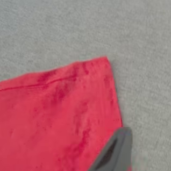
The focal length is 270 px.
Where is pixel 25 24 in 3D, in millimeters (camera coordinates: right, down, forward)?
(-62, -66, 340)

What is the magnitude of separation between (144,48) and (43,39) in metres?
0.110

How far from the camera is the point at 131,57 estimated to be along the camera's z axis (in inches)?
11.27

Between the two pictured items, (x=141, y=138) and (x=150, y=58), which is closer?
(x=141, y=138)

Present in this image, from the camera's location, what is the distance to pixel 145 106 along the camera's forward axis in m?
0.252

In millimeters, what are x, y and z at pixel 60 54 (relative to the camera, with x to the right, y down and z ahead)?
(-24, -32, 306)

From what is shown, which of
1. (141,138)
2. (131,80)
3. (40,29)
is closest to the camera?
(141,138)

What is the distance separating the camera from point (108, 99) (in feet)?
0.863

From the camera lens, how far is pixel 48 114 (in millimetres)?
270

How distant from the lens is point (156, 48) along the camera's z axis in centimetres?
28.8

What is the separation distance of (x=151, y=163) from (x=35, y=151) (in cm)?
10.3

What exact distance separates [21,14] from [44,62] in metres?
0.079

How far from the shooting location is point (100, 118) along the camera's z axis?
0.833 feet

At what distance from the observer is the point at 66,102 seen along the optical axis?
0.892 feet

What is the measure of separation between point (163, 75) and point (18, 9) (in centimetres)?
19.0

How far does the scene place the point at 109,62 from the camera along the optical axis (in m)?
0.289

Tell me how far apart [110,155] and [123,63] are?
0.201 meters

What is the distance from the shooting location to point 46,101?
27.8cm

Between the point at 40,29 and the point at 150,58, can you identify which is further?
the point at 40,29

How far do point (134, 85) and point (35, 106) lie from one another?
0.095 metres

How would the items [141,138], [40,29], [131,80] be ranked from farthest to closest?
[40,29] → [131,80] → [141,138]

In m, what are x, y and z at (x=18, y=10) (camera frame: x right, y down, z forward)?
(-0.072, -0.084, 0.355)
